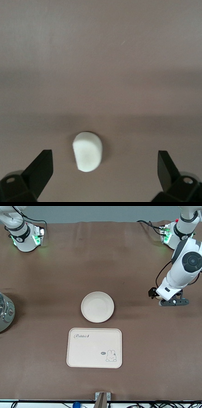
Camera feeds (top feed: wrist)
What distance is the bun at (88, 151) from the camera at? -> 300 mm
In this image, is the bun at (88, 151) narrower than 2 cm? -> No
